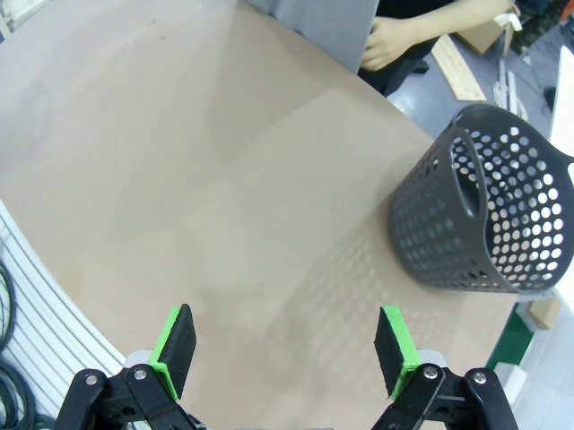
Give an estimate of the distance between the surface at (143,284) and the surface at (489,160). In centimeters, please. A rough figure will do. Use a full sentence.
The surface at (143,284) and the surface at (489,160) are 53 cm apart.
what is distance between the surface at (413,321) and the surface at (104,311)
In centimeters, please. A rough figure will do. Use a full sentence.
The segment joining the surface at (413,321) and the surface at (104,311) has a length of 45 cm.
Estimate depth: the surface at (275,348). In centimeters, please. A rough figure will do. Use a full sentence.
The camera is separated from the surface at (275,348) by 42 cm.
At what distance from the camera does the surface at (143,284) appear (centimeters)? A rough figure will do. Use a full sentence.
The depth at the surface at (143,284) is 41 cm.
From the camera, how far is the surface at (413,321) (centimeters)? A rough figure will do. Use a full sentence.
The surface at (413,321) sits 47 cm from the camera.
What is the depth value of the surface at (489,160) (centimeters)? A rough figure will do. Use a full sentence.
The range from the camera to the surface at (489,160) is 42 cm.
